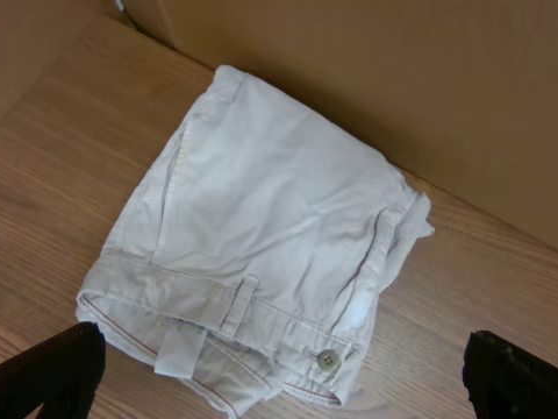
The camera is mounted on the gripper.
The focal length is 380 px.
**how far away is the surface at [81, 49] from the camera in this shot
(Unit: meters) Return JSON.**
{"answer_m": 0.496}

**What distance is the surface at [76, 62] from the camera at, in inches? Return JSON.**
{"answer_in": 19.3}

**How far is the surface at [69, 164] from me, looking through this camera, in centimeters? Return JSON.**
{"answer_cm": 44.7}

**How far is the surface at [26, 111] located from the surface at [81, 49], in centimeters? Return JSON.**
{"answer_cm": 10.8}

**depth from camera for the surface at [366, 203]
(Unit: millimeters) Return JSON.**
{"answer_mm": 364}

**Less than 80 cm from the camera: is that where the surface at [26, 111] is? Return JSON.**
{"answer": true}

